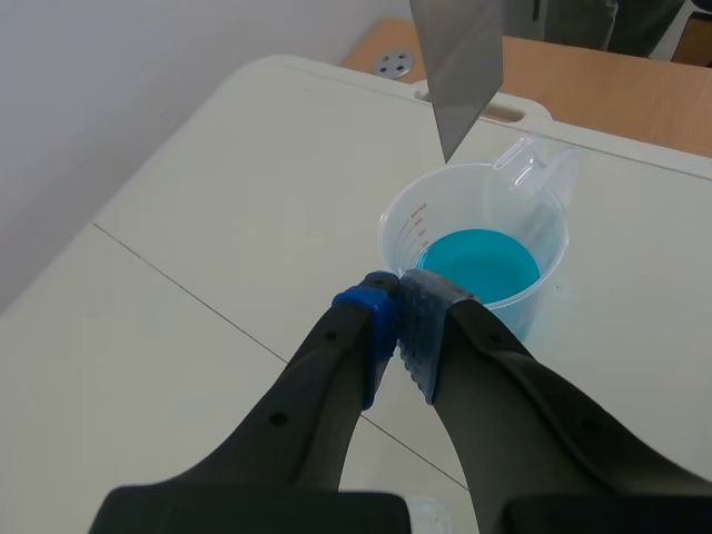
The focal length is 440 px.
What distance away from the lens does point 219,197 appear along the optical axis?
15.97 inches

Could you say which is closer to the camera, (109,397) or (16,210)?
(109,397)

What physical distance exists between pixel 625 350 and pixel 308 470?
25.6 centimetres

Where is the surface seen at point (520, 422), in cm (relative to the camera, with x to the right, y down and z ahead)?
(2.4, 2.2, 6.5)

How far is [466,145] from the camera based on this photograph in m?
0.357

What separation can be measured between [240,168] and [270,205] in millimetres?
63

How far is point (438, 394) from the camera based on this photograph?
0.316 ft

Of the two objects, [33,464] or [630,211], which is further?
[33,464]

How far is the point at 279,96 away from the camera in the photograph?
453mm

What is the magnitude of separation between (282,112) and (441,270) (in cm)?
25.9

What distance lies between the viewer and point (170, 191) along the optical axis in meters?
0.427

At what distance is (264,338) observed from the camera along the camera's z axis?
0.322m

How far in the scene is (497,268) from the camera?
11.01 inches

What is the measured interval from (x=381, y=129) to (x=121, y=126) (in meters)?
0.354

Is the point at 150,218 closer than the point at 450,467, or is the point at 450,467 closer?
the point at 450,467

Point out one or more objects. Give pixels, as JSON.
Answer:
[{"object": "blue beaker", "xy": [481, 258]}, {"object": "plate", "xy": [457, 61]}]

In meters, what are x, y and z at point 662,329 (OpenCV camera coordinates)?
(0.177, 0.032, 0.253)

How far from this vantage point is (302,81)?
45.4 centimetres
